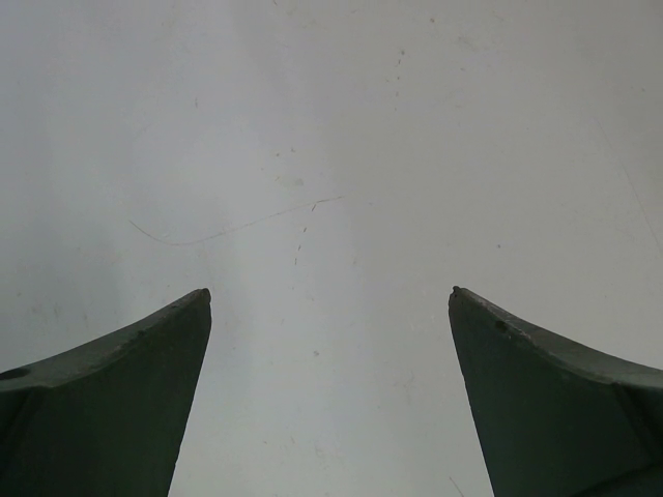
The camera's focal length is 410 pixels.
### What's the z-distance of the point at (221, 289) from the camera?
Close to 12.0in.

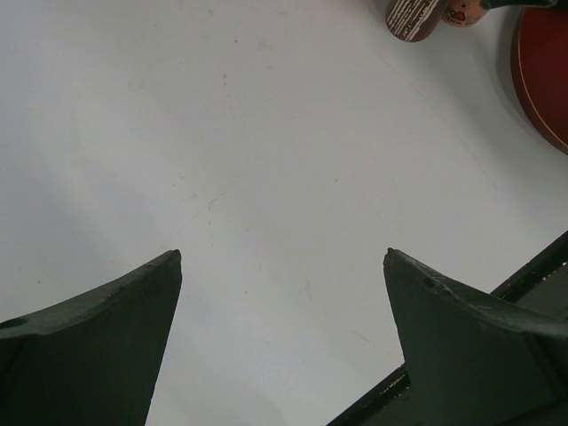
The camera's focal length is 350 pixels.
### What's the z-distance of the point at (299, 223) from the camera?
Close to 17.1in.

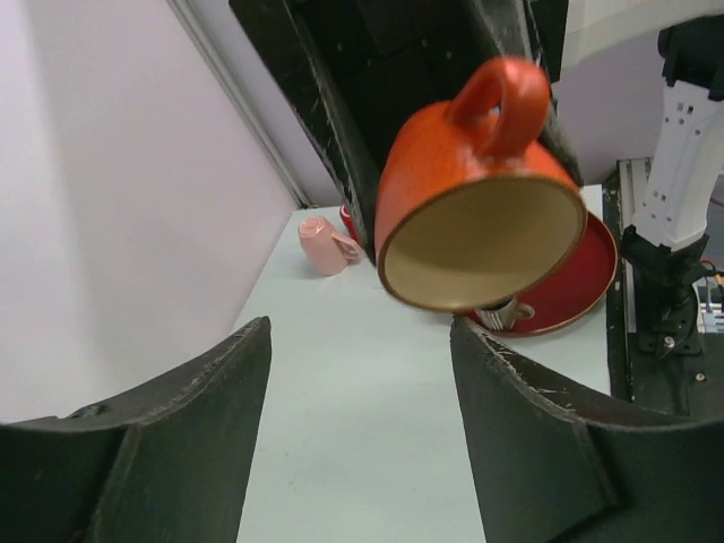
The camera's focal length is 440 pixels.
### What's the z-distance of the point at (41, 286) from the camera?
Close to 24.9in.

